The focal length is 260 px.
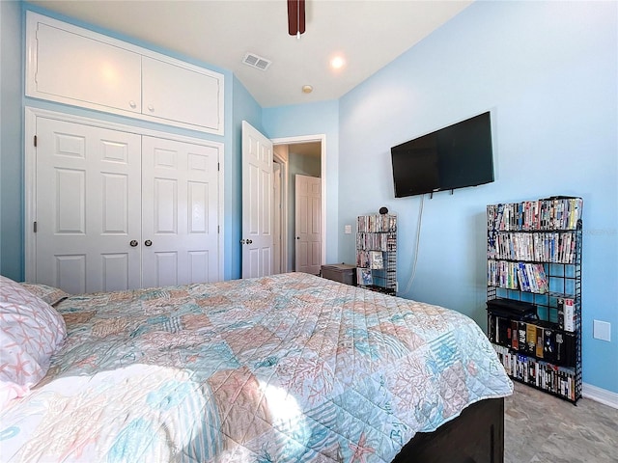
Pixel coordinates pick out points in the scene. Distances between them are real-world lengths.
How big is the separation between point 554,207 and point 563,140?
50 centimetres

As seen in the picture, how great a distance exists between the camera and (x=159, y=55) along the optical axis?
2.62m

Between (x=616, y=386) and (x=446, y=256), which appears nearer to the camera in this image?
(x=616, y=386)

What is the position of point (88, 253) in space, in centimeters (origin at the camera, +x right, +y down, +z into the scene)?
(-197, 19, 234)

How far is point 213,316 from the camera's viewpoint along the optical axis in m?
1.07

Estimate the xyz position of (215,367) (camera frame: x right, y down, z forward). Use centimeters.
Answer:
(-23, 34, 65)

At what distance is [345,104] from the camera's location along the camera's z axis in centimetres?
353

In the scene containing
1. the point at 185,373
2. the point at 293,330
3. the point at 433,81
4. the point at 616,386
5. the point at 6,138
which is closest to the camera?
the point at 185,373

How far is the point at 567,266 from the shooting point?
5.50 ft

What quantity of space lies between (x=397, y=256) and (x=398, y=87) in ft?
6.04

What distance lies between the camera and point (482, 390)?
952mm

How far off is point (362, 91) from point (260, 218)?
205 centimetres

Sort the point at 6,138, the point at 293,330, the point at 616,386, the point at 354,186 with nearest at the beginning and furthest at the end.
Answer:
the point at 293,330 → the point at 616,386 → the point at 6,138 → the point at 354,186

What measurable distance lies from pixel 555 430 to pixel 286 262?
3999 mm

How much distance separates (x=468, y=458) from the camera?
97 centimetres

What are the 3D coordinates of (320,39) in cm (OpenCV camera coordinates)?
(11, -183, 249)

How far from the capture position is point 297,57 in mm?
2762

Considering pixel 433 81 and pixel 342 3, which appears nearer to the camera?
pixel 342 3

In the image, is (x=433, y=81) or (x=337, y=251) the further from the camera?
(x=337, y=251)

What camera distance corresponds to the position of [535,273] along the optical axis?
1.69 meters

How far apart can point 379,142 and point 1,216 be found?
3.43 metres

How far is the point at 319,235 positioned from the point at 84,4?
14.6ft

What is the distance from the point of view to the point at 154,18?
2258 millimetres
